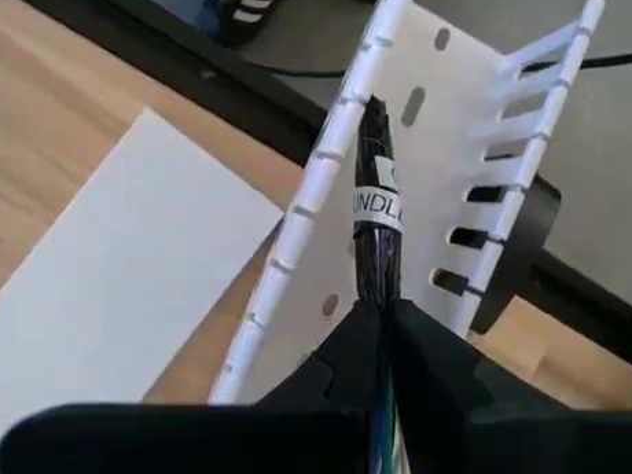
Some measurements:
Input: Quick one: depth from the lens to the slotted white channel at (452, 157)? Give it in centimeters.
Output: ~18.0cm.
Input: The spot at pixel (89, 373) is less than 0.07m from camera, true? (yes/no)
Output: No.
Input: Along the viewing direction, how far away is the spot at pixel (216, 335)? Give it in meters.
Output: ~0.162m.
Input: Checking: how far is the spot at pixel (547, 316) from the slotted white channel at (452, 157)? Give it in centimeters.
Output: ~8.0cm.
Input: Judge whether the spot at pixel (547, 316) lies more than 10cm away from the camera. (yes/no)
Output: Yes.
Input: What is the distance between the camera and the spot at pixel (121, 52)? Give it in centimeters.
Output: ~15.8cm.
